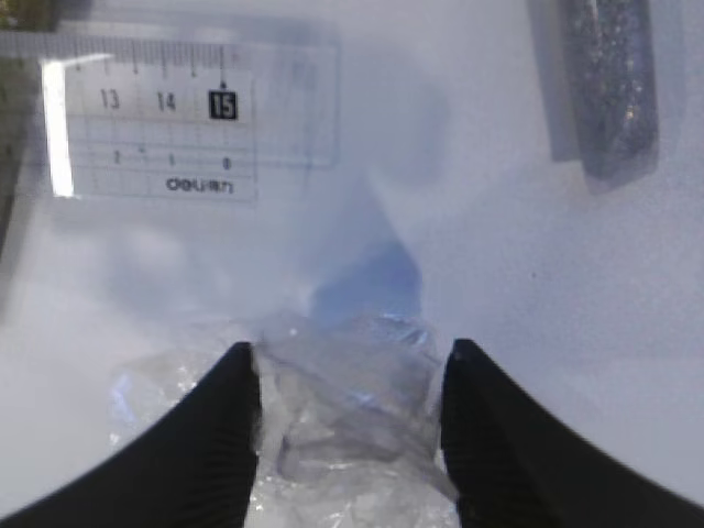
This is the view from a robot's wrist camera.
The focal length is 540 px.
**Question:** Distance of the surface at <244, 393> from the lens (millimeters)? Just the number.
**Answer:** 100

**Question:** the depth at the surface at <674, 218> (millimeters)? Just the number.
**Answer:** 118

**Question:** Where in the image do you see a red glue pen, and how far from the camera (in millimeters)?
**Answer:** not in frame

